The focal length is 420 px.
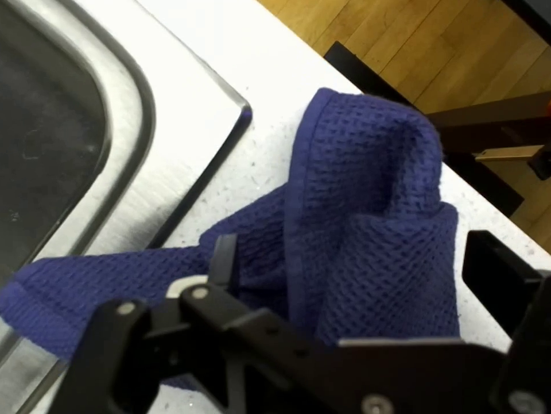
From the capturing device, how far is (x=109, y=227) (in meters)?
0.223

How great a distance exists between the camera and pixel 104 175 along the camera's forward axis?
22.4cm

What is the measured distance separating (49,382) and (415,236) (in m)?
0.213

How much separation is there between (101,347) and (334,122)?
4.63 inches

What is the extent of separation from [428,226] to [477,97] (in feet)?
3.497

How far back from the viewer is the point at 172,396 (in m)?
0.241

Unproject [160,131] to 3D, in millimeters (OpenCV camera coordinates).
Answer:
(-60, -39, 218)

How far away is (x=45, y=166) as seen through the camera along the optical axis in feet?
1.129

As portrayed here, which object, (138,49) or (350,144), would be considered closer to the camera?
(350,144)

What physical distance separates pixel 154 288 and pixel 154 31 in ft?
0.425

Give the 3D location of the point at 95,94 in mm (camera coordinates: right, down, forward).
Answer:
(-98, -61, 227)

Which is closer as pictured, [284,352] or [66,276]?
[284,352]

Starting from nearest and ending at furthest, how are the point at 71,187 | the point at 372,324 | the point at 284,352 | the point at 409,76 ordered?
the point at 284,352, the point at 372,324, the point at 71,187, the point at 409,76

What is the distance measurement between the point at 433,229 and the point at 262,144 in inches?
3.93

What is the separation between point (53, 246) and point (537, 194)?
4.035 ft

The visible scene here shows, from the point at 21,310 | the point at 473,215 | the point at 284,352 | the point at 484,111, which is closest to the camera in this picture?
the point at 284,352

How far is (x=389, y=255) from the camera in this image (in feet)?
0.532

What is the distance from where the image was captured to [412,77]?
1.071 m

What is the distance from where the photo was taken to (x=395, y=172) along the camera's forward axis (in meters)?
0.180

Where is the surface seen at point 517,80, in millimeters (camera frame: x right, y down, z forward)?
(623, -326, 1078)

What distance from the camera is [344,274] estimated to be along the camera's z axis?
169mm

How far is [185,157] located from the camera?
22.0 centimetres

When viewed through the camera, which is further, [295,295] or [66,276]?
[66,276]
